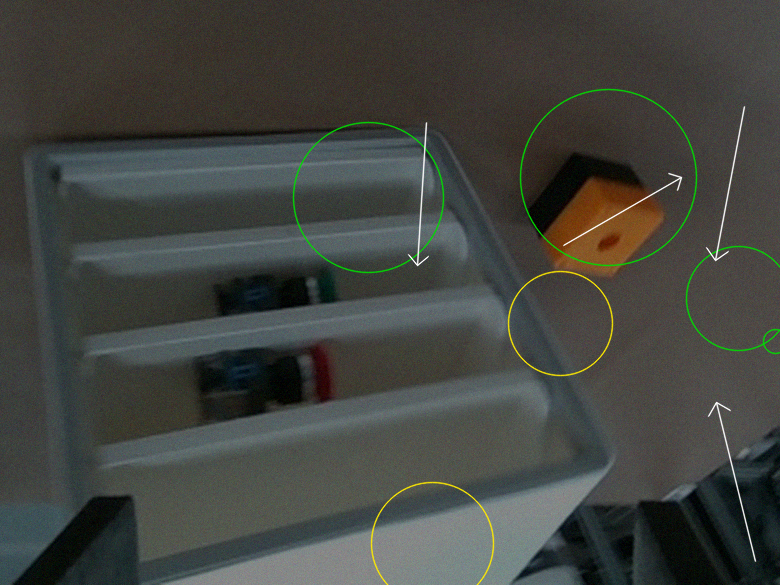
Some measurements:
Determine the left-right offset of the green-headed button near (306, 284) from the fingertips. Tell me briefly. Maybe 7.9 cm to the left.
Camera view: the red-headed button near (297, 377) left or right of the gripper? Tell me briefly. left
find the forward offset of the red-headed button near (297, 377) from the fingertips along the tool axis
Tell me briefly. 34.1 cm from the fingertips.
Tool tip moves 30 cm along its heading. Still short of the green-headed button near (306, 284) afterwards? yes
